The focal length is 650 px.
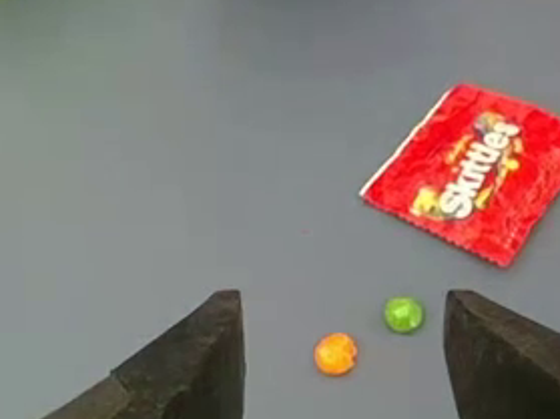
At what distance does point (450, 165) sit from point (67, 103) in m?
0.222

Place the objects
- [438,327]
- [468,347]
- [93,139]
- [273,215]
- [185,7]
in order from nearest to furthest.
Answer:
[468,347] → [438,327] → [273,215] → [93,139] → [185,7]

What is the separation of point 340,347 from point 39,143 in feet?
0.697

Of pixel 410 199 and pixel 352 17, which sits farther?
pixel 352 17

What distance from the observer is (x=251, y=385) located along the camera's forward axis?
25.3cm

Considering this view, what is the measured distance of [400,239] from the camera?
0.919 ft

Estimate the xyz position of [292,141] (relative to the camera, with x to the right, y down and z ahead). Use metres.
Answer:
(0.006, -0.034, 0.326)

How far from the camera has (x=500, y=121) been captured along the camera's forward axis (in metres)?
0.302

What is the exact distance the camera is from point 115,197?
32.7 cm

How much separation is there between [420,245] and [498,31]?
142mm

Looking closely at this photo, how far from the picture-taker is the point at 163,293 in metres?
0.287

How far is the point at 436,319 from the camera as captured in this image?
255mm

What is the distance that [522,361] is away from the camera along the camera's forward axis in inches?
3.02

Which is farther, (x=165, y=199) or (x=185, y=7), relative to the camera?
(x=185, y=7)

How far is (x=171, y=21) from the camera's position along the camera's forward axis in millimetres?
407

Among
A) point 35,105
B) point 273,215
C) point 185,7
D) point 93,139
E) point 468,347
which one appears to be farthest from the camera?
point 185,7

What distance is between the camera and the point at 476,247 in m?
0.267

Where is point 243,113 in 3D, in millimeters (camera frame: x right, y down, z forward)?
(-19, -51, 345)

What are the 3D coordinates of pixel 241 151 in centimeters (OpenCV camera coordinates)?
(-1.9, -2.9, 32.9)

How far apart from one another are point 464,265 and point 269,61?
16.6cm

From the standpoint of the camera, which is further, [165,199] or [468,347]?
[165,199]

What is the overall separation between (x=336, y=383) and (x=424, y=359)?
0.114ft

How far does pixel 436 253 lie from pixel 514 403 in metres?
0.197
